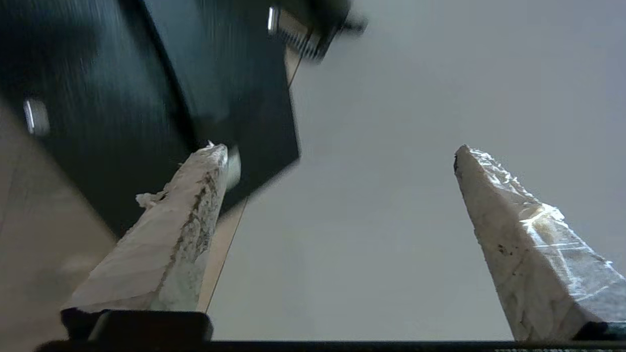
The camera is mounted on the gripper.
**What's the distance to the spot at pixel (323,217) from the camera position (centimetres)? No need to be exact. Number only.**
45

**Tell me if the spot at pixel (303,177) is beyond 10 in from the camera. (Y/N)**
Y.

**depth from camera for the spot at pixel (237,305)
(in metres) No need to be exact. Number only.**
0.53

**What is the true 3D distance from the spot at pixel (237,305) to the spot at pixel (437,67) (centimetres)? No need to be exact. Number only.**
46

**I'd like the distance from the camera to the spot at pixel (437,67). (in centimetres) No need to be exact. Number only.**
37

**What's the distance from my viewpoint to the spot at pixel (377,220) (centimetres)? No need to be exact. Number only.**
40

